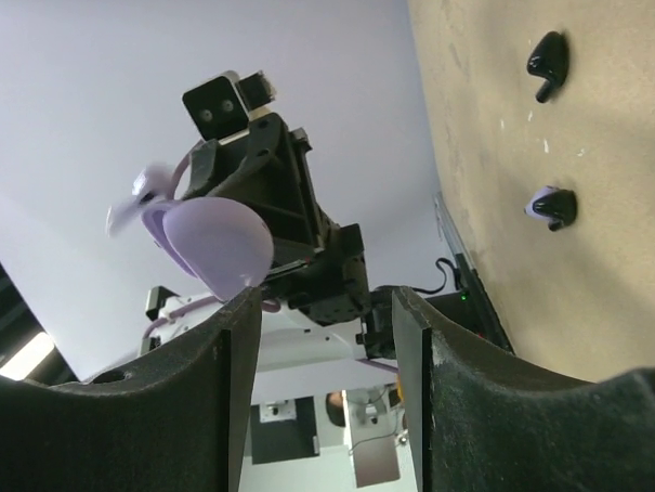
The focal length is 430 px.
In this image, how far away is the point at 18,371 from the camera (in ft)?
5.39

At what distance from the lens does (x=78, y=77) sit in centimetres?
70.7

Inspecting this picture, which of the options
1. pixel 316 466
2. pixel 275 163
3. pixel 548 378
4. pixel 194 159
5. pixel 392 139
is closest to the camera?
pixel 548 378

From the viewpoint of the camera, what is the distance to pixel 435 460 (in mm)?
87

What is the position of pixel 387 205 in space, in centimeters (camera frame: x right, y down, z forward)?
(10.9, -7.4, 77.6)

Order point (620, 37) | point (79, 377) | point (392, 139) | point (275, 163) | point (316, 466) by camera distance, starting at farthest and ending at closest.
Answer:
point (316, 466) > point (79, 377) > point (392, 139) > point (275, 163) > point (620, 37)

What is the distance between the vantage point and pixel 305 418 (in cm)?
123.5

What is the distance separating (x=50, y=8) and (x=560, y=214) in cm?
80.2

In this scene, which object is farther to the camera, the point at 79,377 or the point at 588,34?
the point at 79,377

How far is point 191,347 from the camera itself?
0.09 metres

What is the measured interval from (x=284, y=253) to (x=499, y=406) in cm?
19.3

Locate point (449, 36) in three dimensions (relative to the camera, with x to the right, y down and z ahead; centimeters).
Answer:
(10.5, -18.0, 36.2)

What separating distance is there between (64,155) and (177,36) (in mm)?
313

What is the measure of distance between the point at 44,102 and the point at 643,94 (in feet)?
2.84

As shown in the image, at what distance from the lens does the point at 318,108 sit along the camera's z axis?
27.73 inches

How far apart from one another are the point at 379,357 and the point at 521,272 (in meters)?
0.25

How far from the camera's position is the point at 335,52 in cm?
66.3

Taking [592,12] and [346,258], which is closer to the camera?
[592,12]

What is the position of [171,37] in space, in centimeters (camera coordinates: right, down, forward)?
(-24.7, -33.0, 66.9)

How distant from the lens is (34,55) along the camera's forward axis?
69.6 centimetres

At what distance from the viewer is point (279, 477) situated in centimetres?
217.0

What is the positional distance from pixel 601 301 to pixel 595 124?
7.7 centimetres

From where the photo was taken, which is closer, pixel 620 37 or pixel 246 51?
pixel 620 37
